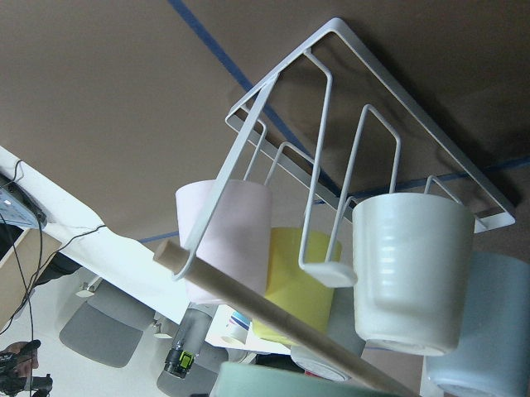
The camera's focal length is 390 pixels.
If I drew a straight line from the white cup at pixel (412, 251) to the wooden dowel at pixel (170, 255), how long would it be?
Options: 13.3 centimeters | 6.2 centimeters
13.3 centimeters
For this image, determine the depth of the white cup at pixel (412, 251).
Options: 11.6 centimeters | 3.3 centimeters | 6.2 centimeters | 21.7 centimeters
21.7 centimeters
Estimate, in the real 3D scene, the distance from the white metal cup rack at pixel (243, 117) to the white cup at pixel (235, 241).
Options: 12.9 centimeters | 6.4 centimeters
12.9 centimeters
